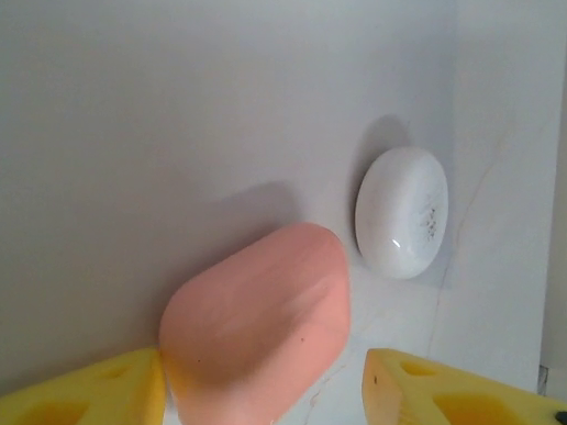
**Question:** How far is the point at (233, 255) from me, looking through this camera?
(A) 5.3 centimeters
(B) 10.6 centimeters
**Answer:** B

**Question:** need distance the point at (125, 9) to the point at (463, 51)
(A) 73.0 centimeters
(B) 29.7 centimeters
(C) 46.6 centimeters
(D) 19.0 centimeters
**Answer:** D

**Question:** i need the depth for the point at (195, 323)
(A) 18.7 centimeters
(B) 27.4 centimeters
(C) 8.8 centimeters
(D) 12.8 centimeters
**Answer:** C

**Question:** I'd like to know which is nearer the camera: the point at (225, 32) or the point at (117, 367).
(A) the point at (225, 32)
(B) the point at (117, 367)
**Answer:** B

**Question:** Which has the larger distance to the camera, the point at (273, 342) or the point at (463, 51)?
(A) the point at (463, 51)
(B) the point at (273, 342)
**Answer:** A

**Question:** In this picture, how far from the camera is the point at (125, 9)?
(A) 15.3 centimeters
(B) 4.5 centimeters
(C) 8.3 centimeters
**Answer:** C

